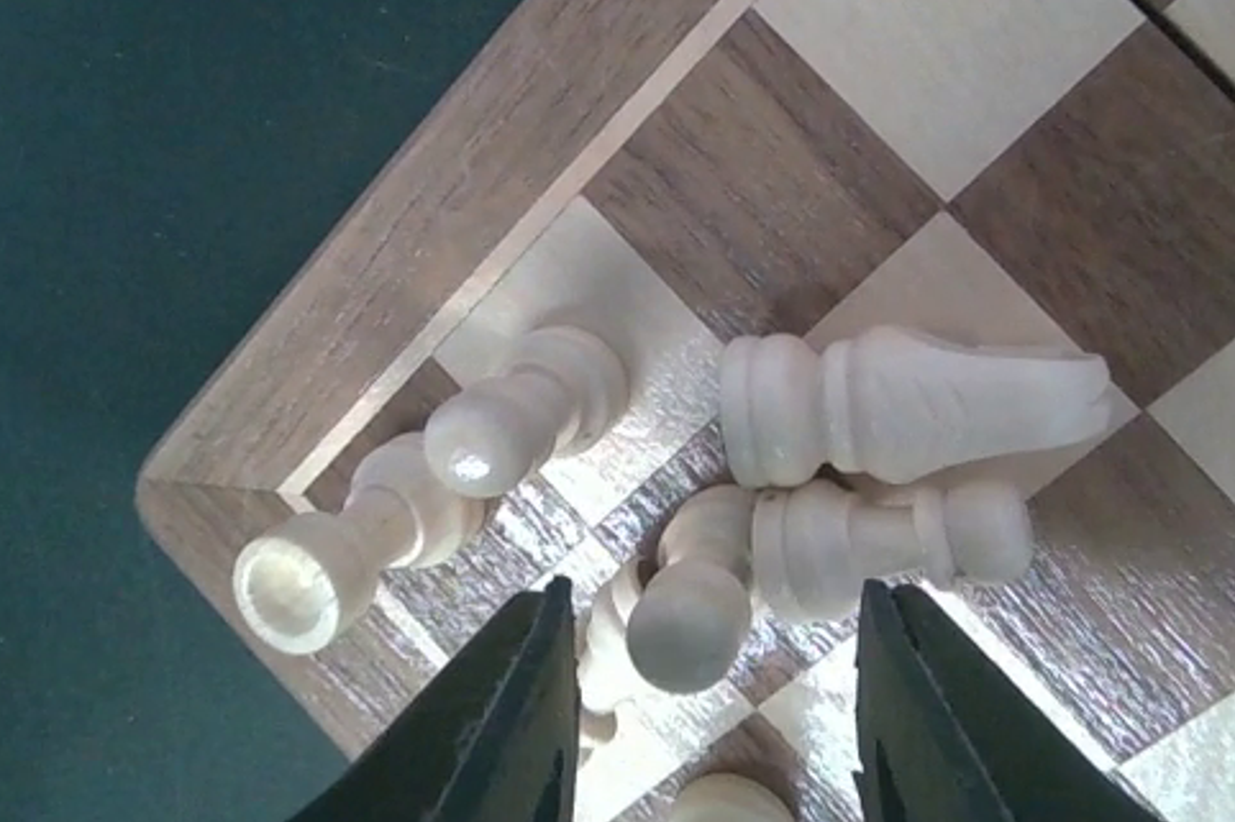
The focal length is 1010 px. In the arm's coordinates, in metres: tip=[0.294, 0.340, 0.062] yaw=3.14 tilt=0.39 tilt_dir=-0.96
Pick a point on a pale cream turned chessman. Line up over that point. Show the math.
Pale cream turned chessman: pixel (898, 405)
Where the gripper would land: (726, 618)
Error right in the image ~ 0.016 m
Error up in the image ~ 0.021 m
Image right, in the arm's axes = (cos(yaw), sin(yaw)) = (cos(3.14), sin(3.14)) = (-1.000, 0.002)
Image up, in the arm's axes = (-sin(yaw), cos(yaw)) = (-0.002, -1.000)
Move = error right * image right + error up * image up = 0.016 * (-1.000, 0.002) + 0.021 * (-0.002, -1.000) = (-0.016, -0.021) m
Goal = tip + move = (0.294, 0.340) + (-0.016, -0.021) = (0.278, 0.319) m
Length of the move = sqrt((-0.016)**2 + (-0.021)**2) = 0.026 m
Lined up already (within 0.02 m)? 0.026 >= 0.02, so no
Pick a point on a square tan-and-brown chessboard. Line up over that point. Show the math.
Square tan-and-brown chessboard: pixel (1110, 52)
Where the gripper would land: (726, 618)
Error right in the image ~ 0.037 m
Error up in the image ~ 0.056 m
Image right, in the arm's axes = (cos(yaw), sin(yaw)) = (cos(3.14), sin(3.14)) = (-1.000, 0.002)
Image up, in the arm's axes = (-sin(yaw), cos(yaw)) = (-0.002, -1.000)
Move = error right * image right + error up * image up = 0.037 * (-1.000, 0.002) + 0.056 * (-0.002, -1.000) = (-0.037, -0.056) m
Goal = tip + move = (0.294, 0.340) + (-0.037, -0.056) = (0.257, 0.284) m
Length of the move = sqrt((-0.037)**2 + (-0.056)**2) = 0.067 m
Lined up already (within 0.02 m)? 0.067 >= 0.02, so no
